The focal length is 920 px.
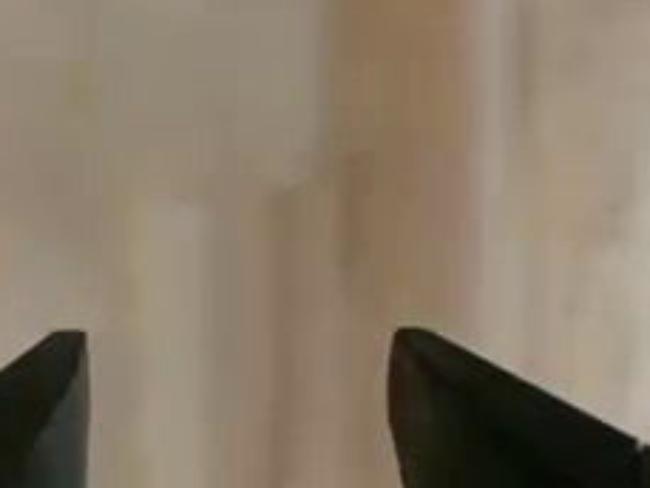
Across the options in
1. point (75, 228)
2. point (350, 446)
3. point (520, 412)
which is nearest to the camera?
point (520, 412)

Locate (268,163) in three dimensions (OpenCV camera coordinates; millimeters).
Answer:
(-13, -18, 202)

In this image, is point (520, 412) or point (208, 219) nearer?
point (520, 412)

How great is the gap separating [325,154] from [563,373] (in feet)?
0.259

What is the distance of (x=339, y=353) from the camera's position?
0.214 meters

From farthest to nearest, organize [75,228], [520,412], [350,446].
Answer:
[350,446]
[75,228]
[520,412]

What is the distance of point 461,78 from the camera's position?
0.210m

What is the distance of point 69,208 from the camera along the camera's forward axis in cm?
19.1

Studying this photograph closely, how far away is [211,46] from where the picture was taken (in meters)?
0.194

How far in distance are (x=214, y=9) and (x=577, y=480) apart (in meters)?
0.144

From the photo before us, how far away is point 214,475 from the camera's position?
211 mm

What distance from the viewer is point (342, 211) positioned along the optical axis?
0.684 feet

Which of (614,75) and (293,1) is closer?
(293,1)

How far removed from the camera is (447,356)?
0.100m

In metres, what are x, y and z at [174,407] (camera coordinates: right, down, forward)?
(-0.034, 0.037, 0.206)

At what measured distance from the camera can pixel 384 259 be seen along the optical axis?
213mm

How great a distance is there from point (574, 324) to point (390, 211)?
0.054 m

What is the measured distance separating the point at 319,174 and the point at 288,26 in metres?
0.033

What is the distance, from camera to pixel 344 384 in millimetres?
216

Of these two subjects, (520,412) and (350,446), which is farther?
(350,446)

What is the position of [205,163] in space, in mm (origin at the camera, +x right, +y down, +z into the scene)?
(-26, -18, 198)

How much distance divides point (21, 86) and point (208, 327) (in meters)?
0.067

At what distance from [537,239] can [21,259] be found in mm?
118
